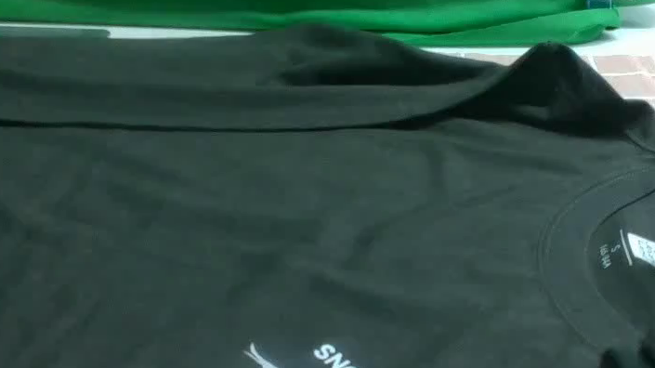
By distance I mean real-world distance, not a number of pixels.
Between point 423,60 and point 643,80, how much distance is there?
0.173 meters

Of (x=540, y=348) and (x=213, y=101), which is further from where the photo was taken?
(x=213, y=101)

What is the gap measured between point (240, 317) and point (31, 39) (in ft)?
1.272

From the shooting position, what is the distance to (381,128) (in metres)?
0.542

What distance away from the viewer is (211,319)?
0.389m

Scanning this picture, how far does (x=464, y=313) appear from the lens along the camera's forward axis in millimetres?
384

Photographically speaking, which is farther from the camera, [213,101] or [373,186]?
[213,101]

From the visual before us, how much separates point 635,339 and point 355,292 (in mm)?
130

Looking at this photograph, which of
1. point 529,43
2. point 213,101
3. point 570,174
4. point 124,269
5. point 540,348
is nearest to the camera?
point 540,348

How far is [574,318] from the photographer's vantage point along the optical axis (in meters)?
0.377

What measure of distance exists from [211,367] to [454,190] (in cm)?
18.3

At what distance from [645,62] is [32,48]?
46.7 centimetres

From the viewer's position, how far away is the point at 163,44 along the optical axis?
671 millimetres

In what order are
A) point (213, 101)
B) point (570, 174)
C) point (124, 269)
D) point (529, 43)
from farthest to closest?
point (529, 43) > point (213, 101) > point (570, 174) > point (124, 269)

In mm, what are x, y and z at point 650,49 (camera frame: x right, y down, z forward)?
(258, -108, 653)

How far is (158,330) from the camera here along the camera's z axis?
0.385 meters

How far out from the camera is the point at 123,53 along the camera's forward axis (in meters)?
0.654

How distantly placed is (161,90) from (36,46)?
0.147 m

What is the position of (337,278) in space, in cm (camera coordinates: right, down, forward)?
(0.5, 4.6, 41.0)

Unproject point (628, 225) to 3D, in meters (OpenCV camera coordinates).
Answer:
(0.159, 0.022, 0.433)

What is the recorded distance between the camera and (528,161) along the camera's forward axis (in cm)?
49.7

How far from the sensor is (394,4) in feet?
2.215

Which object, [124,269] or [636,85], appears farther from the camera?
[636,85]
